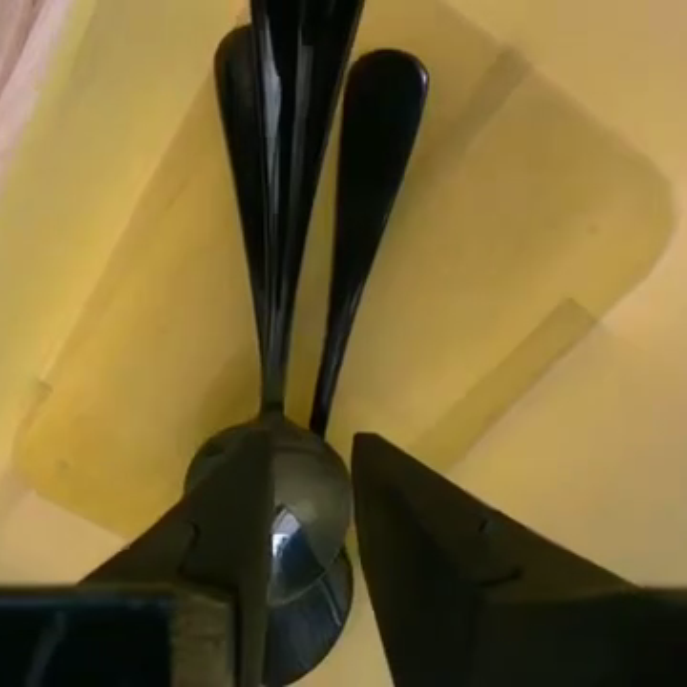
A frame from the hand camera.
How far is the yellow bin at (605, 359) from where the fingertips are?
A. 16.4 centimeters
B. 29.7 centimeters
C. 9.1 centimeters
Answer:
C. 9.1 centimeters
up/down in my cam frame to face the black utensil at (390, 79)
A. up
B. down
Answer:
A. up
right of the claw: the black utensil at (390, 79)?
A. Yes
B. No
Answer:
A. Yes
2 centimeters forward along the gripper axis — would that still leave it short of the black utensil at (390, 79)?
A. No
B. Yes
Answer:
B. Yes
